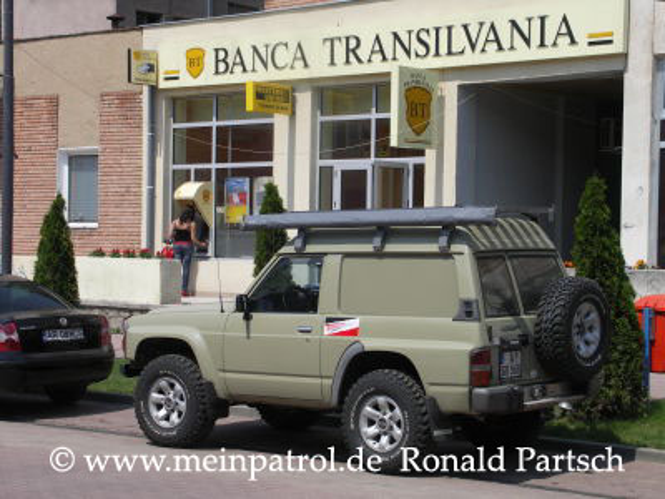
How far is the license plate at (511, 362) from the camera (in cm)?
1258.7
